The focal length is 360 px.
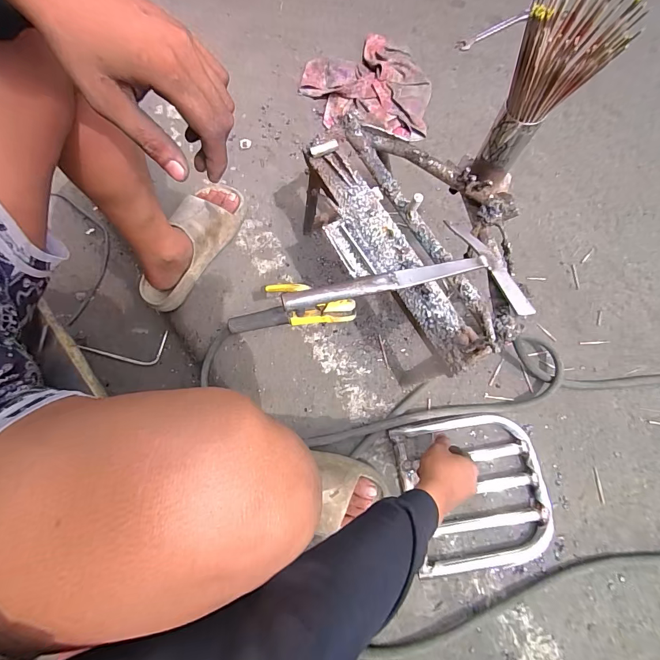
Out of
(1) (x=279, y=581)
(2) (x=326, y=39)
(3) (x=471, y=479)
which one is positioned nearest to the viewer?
(1) (x=279, y=581)

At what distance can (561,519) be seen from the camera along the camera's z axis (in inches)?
25.46

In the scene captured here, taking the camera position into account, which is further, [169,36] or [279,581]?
[279,581]

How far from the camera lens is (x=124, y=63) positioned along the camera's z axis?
8.29 inches

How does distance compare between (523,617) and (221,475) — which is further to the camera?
(523,617)

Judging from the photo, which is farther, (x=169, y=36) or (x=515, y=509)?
(x=515, y=509)

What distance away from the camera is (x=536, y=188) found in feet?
2.485

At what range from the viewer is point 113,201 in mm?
479

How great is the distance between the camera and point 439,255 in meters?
0.476

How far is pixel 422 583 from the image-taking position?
63.4cm

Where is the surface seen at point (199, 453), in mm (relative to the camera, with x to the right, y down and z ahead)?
(-65, 60, 179)

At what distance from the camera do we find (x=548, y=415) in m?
0.674

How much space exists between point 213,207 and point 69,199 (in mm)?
433

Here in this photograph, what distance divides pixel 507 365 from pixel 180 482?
2.160 ft

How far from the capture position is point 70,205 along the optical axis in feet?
2.787

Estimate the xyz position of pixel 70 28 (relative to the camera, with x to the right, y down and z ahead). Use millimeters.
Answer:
(-158, -184, 203)

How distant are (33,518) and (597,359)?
0.830 metres

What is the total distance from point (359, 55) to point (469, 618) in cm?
120.8

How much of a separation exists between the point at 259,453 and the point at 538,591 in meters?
0.675

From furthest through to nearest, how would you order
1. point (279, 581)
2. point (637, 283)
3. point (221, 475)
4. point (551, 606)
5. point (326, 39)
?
point (326, 39), point (637, 283), point (551, 606), point (279, 581), point (221, 475)

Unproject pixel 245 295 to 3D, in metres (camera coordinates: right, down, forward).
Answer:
(-0.177, -0.076, 0.739)

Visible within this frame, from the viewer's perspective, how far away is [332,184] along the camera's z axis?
1.651 feet

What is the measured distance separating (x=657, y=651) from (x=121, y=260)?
1.250 metres
